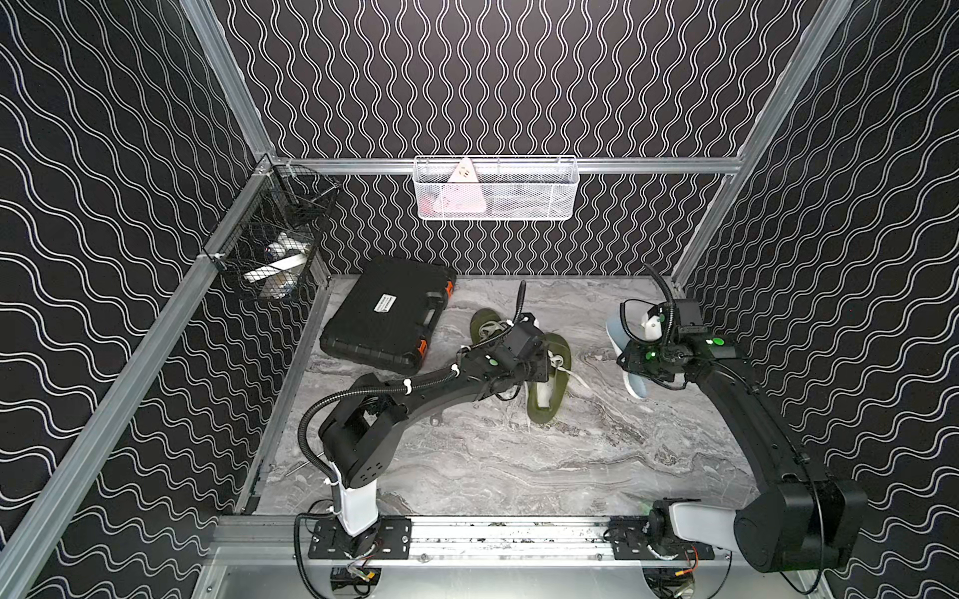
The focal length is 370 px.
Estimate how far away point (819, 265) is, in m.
0.731
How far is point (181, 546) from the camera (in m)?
0.676
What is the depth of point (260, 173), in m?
0.904
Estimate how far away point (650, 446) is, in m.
0.884
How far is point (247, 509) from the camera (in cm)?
82.1
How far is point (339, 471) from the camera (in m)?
0.486
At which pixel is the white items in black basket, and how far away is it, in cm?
(285, 259), 76.2 cm
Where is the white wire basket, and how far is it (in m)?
(521, 194), 0.966 m
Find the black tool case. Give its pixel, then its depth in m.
(384, 310), 1.048 m
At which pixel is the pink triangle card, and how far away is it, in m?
(462, 192), 0.913 m
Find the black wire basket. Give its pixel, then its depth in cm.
(268, 244), 85.8 cm
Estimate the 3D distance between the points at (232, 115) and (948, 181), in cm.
127.9
